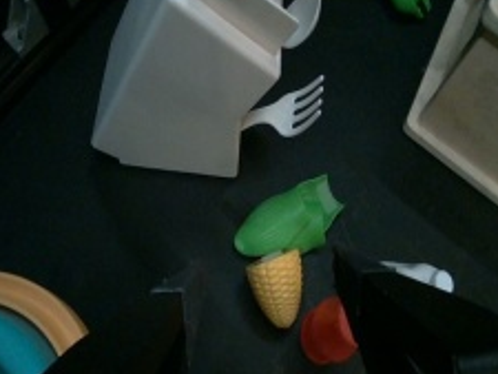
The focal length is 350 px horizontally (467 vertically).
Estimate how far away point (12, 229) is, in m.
0.249
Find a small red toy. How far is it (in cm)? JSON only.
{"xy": [326, 330], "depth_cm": 19.6}
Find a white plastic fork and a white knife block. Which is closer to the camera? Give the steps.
White plastic fork: at (286, 105), depth ~ 21.0 cm
White knife block: at (200, 43), depth ~ 16.5 cm
Compare the depths: 16.5 < 21.0
Closer to the camera: white knife block
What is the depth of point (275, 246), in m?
0.251
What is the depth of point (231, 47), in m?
0.166
